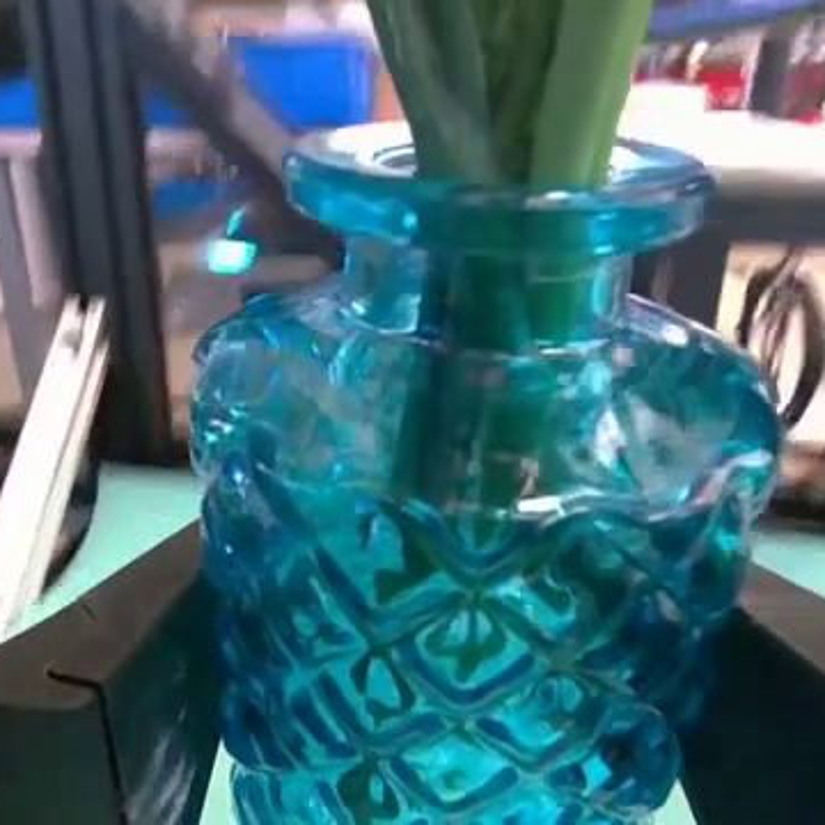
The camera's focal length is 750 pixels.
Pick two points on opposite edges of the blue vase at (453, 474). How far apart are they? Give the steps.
True size ≈ 5.7 cm
Edges: (200, 474), (775, 474)
Size in pixels = 775 − 200 = 575 px
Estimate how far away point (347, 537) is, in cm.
6.7
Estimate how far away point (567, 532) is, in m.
0.064
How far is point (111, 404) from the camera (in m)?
0.333
